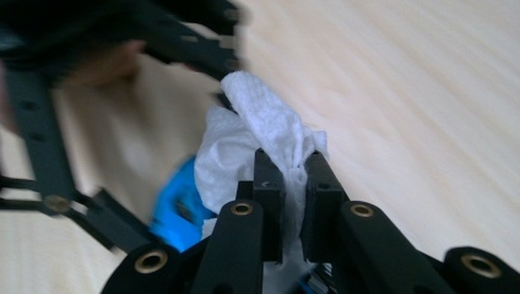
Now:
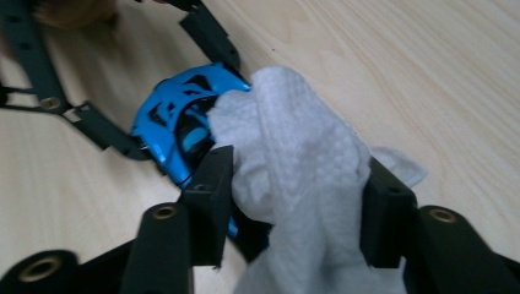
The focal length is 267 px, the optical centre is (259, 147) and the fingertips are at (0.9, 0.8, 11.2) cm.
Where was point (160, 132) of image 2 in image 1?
[187, 230]
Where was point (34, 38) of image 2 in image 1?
[50, 128]
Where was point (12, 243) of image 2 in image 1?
out of view
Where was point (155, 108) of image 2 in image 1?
[180, 195]
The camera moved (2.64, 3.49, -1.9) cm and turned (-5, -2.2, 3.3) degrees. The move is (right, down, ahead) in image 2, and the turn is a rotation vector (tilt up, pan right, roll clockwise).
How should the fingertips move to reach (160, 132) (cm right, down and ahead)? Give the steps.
Match in image 1: (187, 230)
Lens distortion: small
With the camera's turn undone = (187, 230) rotated by (5, 2.2, -3.3) degrees = (203, 208)
Parallax in y = 208 - 132 = 76 px
Pixels from centre = 208 - 147 = 61 px
Depth = (focal length × move down - pixels from centre × move ahead) / parallax = (267 × 3.49 - 61 × (-1.9)) / 76 = (931.83 - (-115.9)) / 76 = 1047.73 / 76 = 13.8 cm
Right of the camera = (x - centre x) × depth / focal length = (160 - 259) × 13.8 / 267 = -5.1 cm
Down from the camera = (y - centre y) × depth / focal length = (132 - 147) × 13.8 / 267 = -0.8 cm
From the fingertips = (right, down, depth) - fingertips = (-5.1, -0.8, 13.8) - (0.9, 0.8, 11.2) = (-6.0, -1.6, 2.6) cm
Would the fingertips close on that exact spot? no
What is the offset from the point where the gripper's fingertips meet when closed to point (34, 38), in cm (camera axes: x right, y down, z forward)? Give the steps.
Match in image 1: (50, 128)
Lens distortion: small
With the camera's turn undone = (50, 128) rotated by (5, 2.2, -3.3) degrees = (63, 117)
Parallax in y = 117 - 38 = 79 px
Pixels from centre = 117 - 147 = -30 px
Depth = (focal length × move down - pixels from centre × move ahead) / parallax = (267 × 3.49 - (-30) × (-1.9)) / 79 = (931.83 - 57) / 79 = 874.83 / 79 = 11.1 cm
Right of the camera = (x - centre x) × depth / focal length = (34 - 259) × 11.1 / 267 = -9.4 cm
Down from the camera = (y - centre y) × depth / focal length = (38 - 147) × 11.1 / 267 = -4.5 cm
From the fingertips = (right, down, depth) - fingertips = (-9.4, -4.5, 11.1) - (0.9, 0.8, 11.2) = (-10.3, -5.3, -0.1) cm
Would the fingertips close on that exact spot? no
